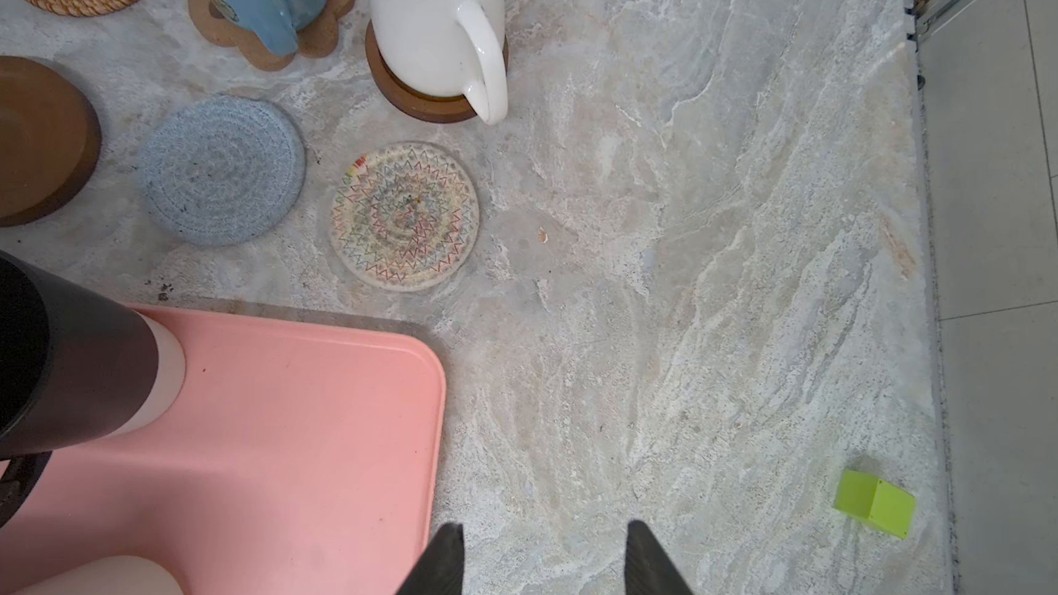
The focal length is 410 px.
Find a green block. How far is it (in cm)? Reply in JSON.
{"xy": [870, 499], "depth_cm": 29.0}
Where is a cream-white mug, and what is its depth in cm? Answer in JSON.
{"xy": [459, 63], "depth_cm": 28.6}
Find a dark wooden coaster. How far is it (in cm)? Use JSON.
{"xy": [422, 106], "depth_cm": 31.5}
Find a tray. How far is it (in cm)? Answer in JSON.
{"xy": [270, 491], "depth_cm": 26.5}
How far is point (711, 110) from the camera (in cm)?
36.3
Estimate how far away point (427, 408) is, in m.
0.285
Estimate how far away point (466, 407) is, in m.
0.292
